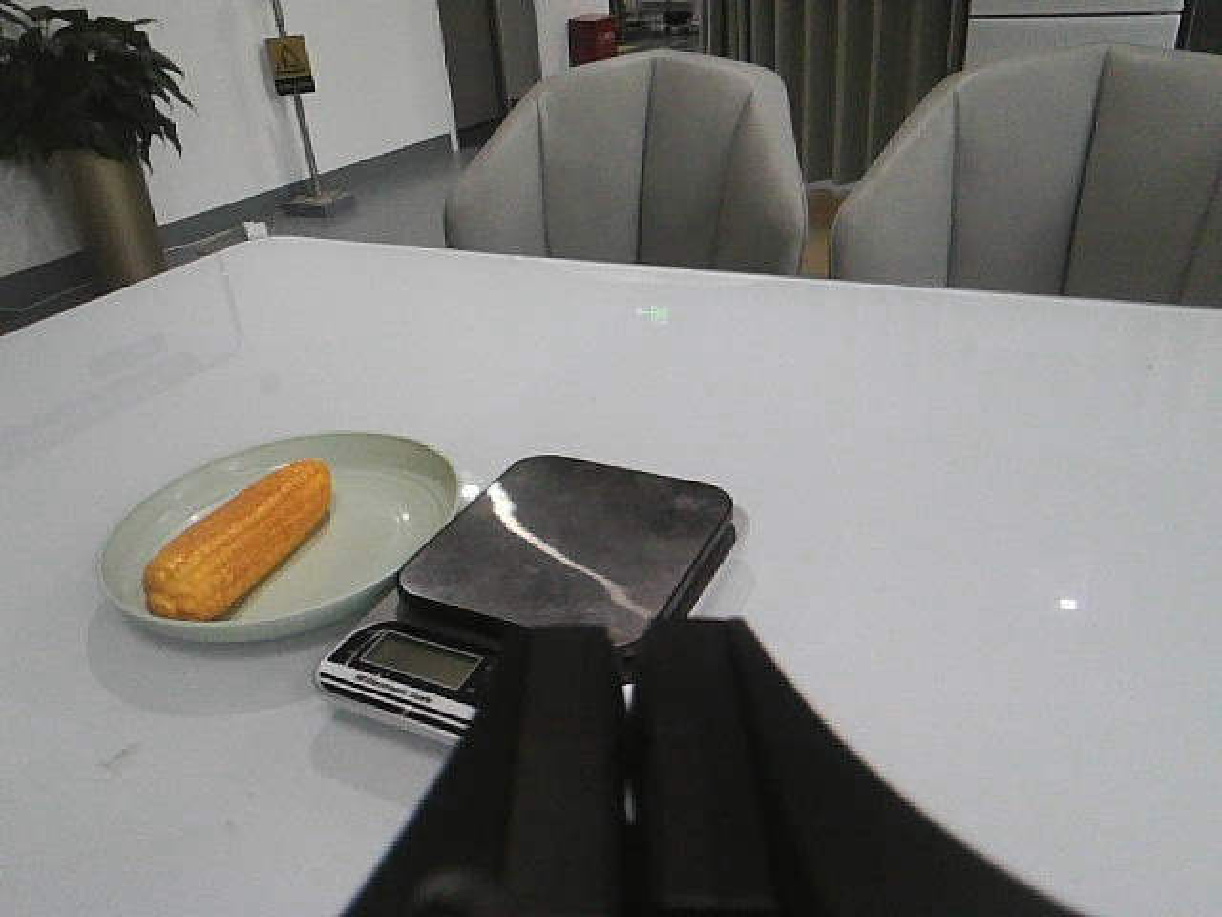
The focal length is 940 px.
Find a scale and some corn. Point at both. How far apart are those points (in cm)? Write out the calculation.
Scale: pixel (569, 543), depth ≈ 47.5 cm
Corn: pixel (210, 568), depth ≈ 48.0 cm
Difference in the image plane ≈ 18.2 cm
Depth difference = 48.0 − 47.5 = 0.5 cm
Total distance = √(difference in the image plane² + depth difference²) = √(18.2² + 0.5²) = 18.2 cm
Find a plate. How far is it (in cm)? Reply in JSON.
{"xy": [392, 486], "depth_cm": 59.7}
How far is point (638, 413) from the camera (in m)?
0.687
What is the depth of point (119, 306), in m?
0.987
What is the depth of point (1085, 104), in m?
1.060
